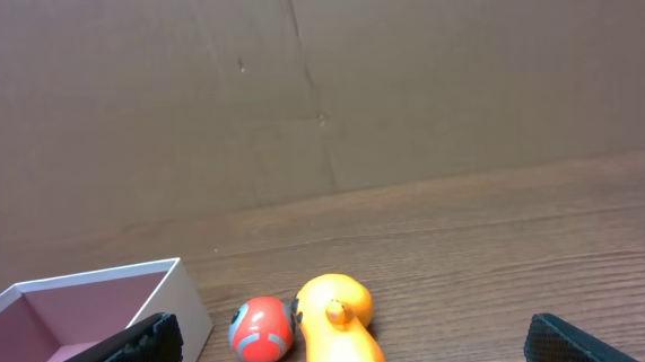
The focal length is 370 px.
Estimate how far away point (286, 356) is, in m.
0.338
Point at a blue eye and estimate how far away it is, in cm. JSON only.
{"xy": [242, 310], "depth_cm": 32.2}
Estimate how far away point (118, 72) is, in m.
0.586
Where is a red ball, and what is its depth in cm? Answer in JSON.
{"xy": [262, 327], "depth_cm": 30.9}
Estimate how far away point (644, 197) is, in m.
0.441
